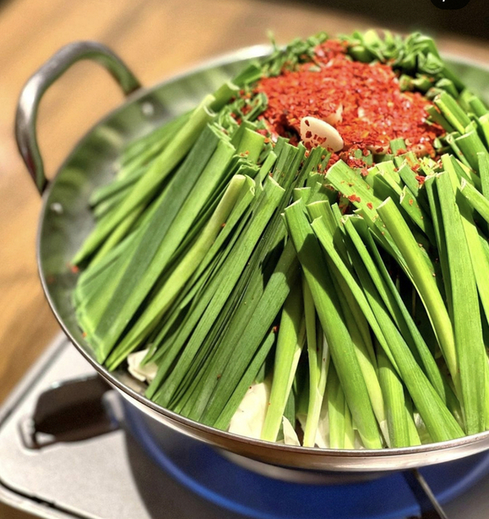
<question>So which is further, the spot at [346, 66] or the sliced garlic clove at [320, 134]?</question>
<answer>the spot at [346, 66]</answer>
<question>Between the spot at [478, 160] and the spot at [45, 372], what's closest to the camera?</question>
<answer>the spot at [478, 160]</answer>
<question>I want to know how far the pot handle at [45, 82] is from the camera. (in centimeters)</question>
<answer>~39.1 centimetres</answer>
<question>Tell me the distance between the camera and the red chili flake mound at [349, 104]. (in centimeters)</question>
<answer>~37.3 centimetres</answer>
<question>Depth to the spot at [160, 254], please. (in centimeters)</question>
<answer>~36.4 centimetres</answer>
<question>Next, the distance between the sliced garlic clove at [320, 134] and the spot at [346, 66]. (in centimeters)</question>
<answer>~7.1 centimetres</answer>
